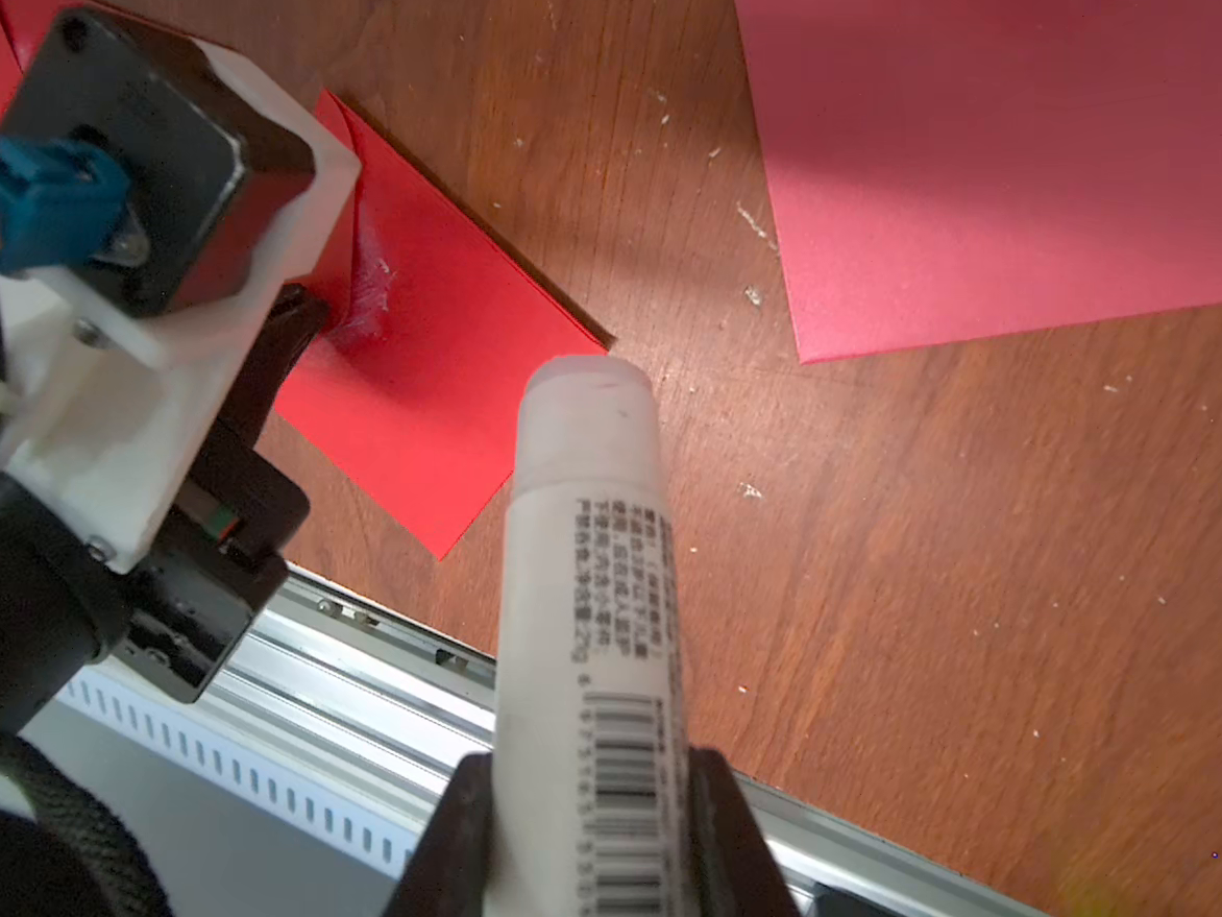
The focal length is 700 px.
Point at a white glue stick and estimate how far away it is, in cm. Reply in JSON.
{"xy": [588, 910], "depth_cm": 6.9}
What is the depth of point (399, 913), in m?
0.062
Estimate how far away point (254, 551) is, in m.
0.176
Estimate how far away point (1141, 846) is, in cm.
20.3
